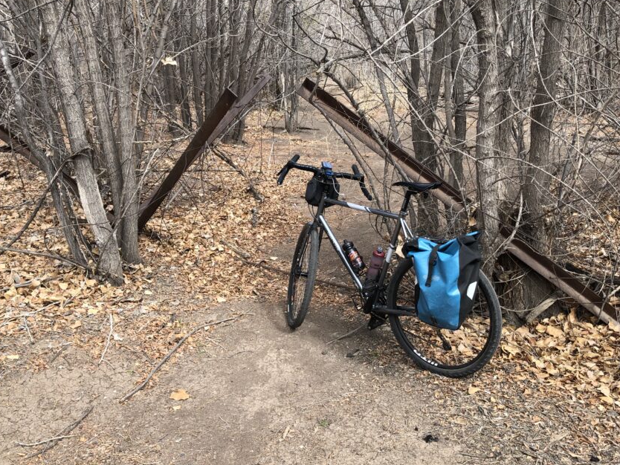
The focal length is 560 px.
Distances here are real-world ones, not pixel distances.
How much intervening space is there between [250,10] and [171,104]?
8.78 ft

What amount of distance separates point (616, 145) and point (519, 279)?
140 centimetres

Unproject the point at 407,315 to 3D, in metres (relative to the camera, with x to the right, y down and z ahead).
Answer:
(0.69, 0.59, 3.99)

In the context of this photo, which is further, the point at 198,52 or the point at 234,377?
the point at 198,52

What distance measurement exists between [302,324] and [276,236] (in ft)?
7.30

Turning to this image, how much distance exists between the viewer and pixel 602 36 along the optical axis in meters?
5.12

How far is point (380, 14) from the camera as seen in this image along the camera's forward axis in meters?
5.66

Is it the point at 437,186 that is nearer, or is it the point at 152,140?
the point at 437,186

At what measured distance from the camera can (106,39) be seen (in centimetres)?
579

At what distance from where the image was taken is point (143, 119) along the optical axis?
7026mm

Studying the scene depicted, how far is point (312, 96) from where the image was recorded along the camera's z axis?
189 inches

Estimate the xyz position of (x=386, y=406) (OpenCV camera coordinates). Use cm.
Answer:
(50, 113, 367)

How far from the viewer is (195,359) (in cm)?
431

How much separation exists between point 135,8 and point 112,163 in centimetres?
143

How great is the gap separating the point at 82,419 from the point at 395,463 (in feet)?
6.53

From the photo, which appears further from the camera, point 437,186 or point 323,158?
point 323,158

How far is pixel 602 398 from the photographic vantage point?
357 cm

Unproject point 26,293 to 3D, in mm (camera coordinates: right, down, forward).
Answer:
(-2470, 534, 4991)

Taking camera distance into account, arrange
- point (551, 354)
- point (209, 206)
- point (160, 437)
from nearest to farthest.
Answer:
point (160, 437) < point (551, 354) < point (209, 206)

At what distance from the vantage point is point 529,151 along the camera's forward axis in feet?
15.0

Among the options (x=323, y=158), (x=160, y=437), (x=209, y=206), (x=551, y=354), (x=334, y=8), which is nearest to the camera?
(x=160, y=437)

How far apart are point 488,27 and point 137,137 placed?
4.19 m

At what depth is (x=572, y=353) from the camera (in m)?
4.22
